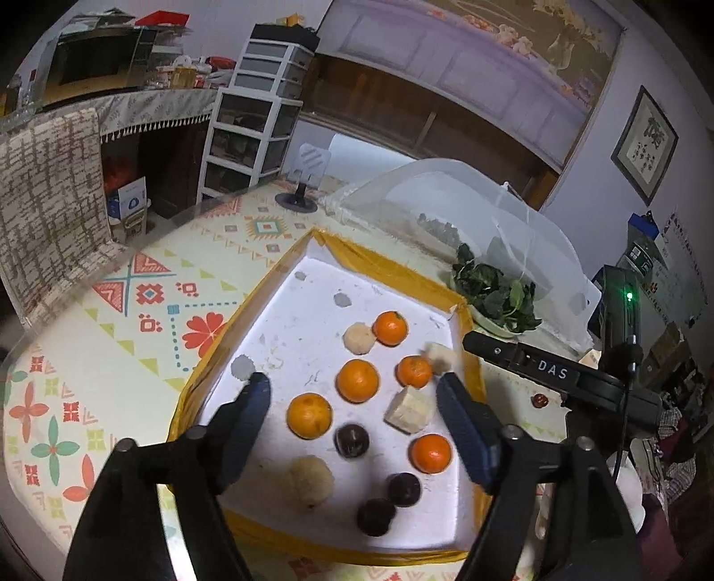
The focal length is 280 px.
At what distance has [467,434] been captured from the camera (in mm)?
77

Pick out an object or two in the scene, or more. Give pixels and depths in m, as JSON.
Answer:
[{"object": "phone stand", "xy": [308, 178], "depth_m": 0.433}, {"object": "dark fruit", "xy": [351, 440], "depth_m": 0.179}]

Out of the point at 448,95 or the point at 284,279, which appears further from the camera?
the point at 448,95

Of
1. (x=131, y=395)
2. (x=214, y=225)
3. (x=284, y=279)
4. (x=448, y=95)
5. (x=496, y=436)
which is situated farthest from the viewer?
(x=448, y=95)

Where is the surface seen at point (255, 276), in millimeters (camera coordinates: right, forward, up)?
(-114, 298, 31)

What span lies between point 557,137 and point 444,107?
0.66m

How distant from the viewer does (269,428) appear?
0.18 meters

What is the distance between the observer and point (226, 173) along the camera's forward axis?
1.25 m

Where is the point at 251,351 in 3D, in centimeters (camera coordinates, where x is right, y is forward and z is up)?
(-8.8, 22.2, -4.2)

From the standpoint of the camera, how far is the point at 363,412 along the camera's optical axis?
22.1cm

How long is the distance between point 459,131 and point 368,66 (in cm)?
61.4

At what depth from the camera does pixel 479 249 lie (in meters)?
0.58

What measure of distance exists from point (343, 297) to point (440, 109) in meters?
1.44

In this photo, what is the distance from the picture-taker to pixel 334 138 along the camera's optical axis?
839 mm

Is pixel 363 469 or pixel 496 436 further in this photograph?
pixel 363 469

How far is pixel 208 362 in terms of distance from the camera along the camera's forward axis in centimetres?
15.9

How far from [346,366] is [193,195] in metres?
1.60

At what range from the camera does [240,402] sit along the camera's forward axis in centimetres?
9.0
